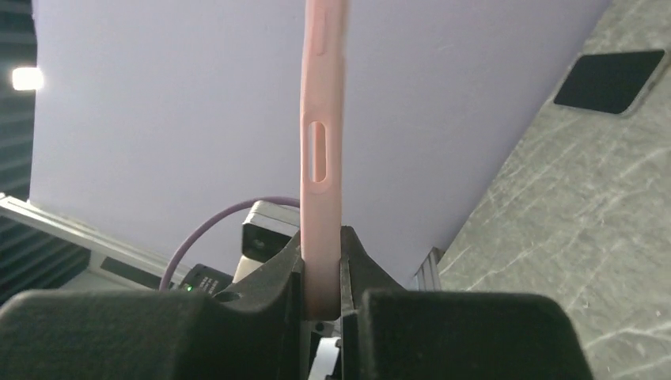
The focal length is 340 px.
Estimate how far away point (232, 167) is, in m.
0.681
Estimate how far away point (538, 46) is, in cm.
52.7
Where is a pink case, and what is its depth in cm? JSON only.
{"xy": [322, 81], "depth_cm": 10.6}
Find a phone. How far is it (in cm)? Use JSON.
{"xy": [611, 78], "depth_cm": 38.4}
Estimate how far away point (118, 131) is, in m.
0.679
